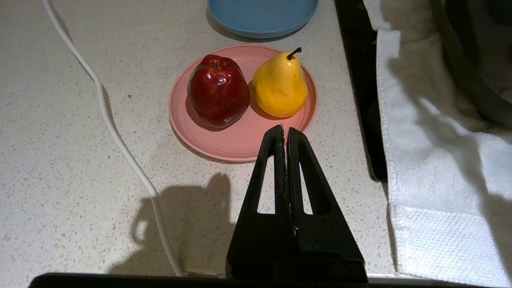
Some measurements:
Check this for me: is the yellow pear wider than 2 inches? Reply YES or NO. YES.
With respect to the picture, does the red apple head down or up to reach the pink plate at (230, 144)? Down.
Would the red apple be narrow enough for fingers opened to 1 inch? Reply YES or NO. NO.
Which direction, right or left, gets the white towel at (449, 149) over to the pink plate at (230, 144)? Left.
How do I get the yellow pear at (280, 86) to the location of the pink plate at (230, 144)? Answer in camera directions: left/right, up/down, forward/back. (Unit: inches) 2.4 inches left, then 2.7 inches down, then 0.7 inches forward.
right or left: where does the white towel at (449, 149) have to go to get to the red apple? Left.
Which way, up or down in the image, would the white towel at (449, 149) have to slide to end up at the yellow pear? Up.
